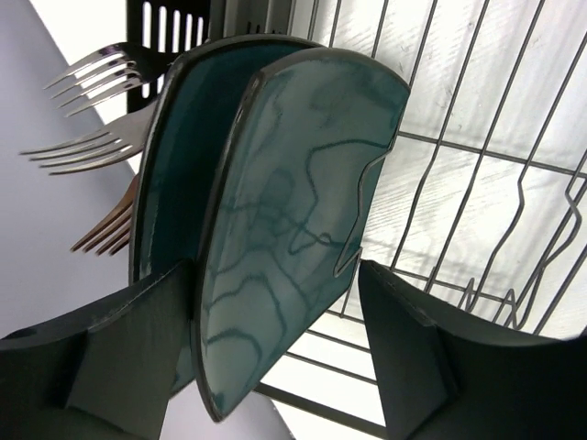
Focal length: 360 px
camera-to-cutlery holder at [175, 23] distance (cm): 20
the cutlery holder at [175, 23] L-R distance from jaws (cm; use signs: + is left): +6
